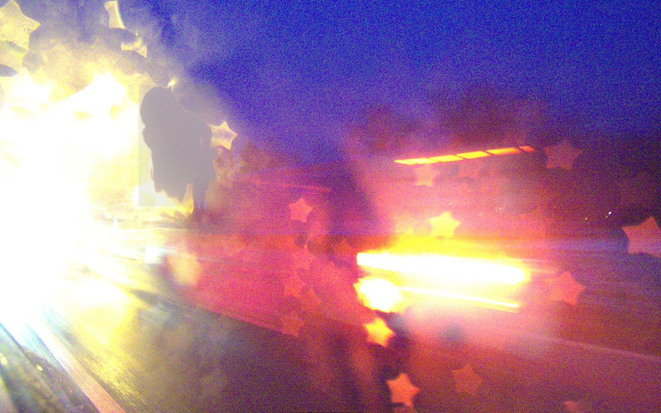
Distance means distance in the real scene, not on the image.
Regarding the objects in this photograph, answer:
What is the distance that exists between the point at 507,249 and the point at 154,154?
7400 cm

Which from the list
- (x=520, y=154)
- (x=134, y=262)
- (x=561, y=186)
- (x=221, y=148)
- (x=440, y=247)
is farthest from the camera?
(x=221, y=148)

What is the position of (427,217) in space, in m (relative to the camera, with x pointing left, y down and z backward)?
(-0.72, 0.08, -2.43)

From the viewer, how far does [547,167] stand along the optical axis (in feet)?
6.38

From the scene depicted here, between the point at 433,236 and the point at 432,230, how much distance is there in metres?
0.05

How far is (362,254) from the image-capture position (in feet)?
8.96

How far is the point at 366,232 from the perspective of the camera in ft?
8.86

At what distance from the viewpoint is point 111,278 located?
385 inches

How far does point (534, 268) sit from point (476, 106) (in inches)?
39.2

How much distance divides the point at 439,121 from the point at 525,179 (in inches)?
25.8

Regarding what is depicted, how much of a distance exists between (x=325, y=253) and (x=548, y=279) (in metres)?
1.62

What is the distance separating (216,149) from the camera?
74.7m

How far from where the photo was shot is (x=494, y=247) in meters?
2.12

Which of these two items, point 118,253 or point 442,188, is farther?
point 118,253

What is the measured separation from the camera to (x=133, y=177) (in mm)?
66161

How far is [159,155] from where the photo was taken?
66.9 m

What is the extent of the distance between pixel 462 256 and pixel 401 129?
100cm

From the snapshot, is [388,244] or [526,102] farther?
[388,244]

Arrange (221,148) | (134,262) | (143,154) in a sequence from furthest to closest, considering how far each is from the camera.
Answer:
(221,148) > (143,154) > (134,262)

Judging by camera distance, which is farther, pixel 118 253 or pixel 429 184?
pixel 118 253

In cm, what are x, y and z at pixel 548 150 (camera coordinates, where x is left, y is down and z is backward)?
(-126, -30, -195)

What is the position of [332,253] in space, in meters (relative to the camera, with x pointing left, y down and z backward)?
(-0.06, 0.40, -2.93)

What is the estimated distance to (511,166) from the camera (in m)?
2.14
